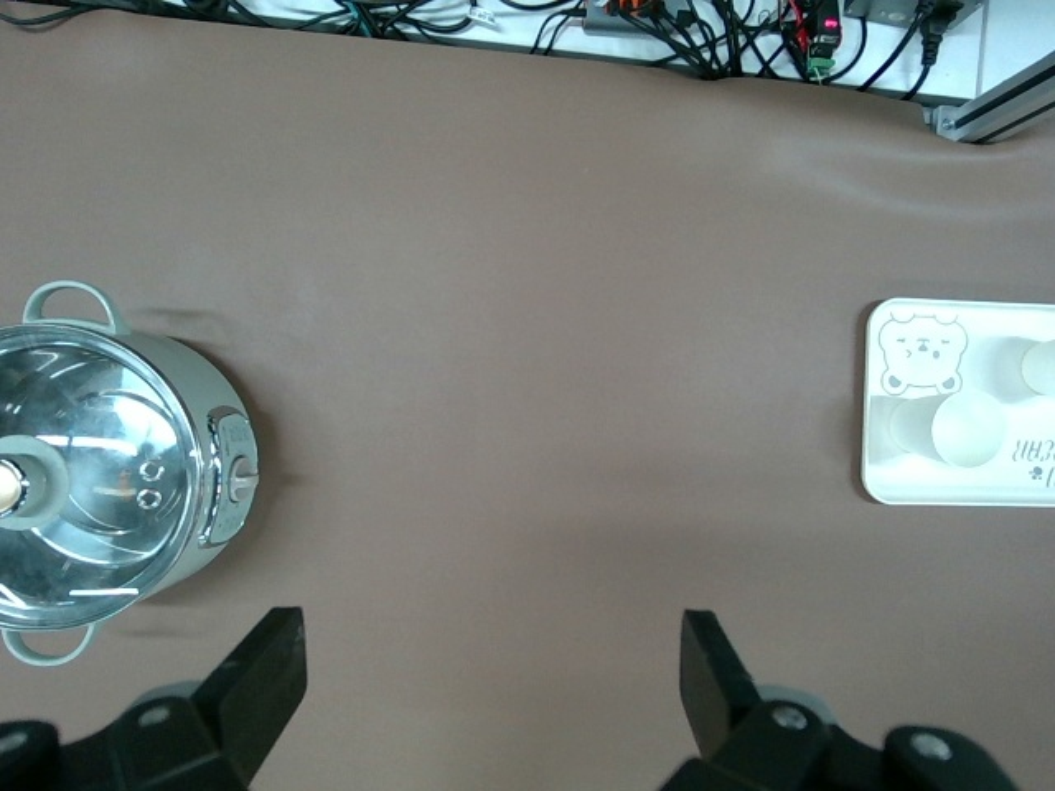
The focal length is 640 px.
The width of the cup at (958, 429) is 62 mm.
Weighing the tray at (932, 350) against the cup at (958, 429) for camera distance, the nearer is the cup.
